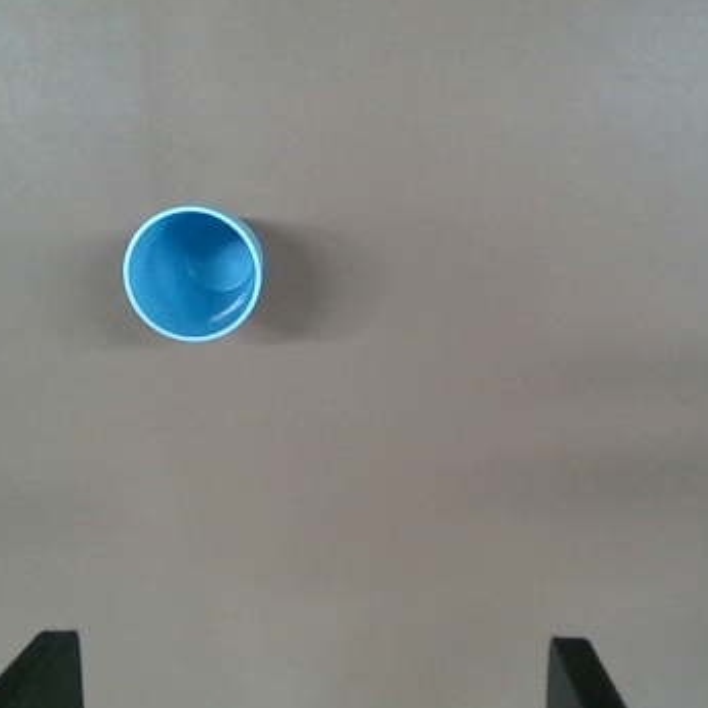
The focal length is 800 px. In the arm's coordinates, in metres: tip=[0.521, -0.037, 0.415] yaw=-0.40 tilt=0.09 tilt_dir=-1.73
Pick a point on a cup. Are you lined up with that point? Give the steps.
Cup: pixel (193, 263)
Going straight down, the gripper lands at: (340, 329)
Error right in the image ≈ -0.099 m
Error up in the image ≈ 0.049 m
Image right, in the arm's axes = (cos(yaw), sin(yaw)) = (cos(-0.40), sin(-0.40)) = (0.921, -0.389)
Image up, in the arm's axes = (-sin(yaw), cos(yaw)) = (0.389, 0.921)
Move = error right × image right + error up × image up = -0.099 × (0.921, -0.389) + 0.049 × (0.389, 0.921) = (-0.072, 0.084) m
Target = tip + move = (0.521, -0.037) + (-0.072, 0.084) = (0.449, 0.047) m
Length of the move = √((-0.072)² + 0.084²) = 0.111 m
Lined up (within 0.02 m)? 0.111 ≥ 0.02, so no
